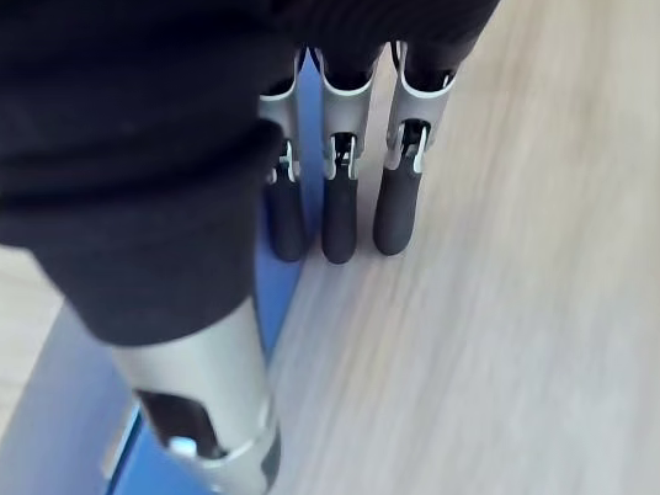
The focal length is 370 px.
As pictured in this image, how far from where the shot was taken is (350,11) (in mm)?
70

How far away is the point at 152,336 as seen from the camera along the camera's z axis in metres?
0.06

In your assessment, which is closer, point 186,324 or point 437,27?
point 186,324

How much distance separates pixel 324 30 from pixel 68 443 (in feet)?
0.63

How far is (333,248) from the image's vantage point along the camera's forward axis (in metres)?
0.15

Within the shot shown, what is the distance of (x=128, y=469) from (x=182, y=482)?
0.03m

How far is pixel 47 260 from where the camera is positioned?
50 mm

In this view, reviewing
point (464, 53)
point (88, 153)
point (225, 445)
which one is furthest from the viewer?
point (464, 53)

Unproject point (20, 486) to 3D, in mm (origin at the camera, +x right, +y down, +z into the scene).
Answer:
(-171, 132, 185)

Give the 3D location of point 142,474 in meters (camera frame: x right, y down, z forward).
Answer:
(-0.064, 0.077, 0.119)

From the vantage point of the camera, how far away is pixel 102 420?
0.444ft

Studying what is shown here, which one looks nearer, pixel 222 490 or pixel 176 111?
pixel 176 111

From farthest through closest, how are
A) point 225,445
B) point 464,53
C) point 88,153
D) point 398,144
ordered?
point 398,144 → point 464,53 → point 225,445 → point 88,153

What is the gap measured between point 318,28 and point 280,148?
2.8 centimetres

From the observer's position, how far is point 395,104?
130 mm

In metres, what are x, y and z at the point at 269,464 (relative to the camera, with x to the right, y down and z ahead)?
(-0.014, 0.048, 0.080)

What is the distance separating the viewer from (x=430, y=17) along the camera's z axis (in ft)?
0.25

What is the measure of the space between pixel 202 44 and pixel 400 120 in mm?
96

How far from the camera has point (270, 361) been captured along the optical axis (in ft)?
0.50

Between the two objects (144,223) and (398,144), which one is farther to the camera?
(398,144)

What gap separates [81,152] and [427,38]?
7.1 centimetres

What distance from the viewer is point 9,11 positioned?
38mm

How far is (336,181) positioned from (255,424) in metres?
0.10
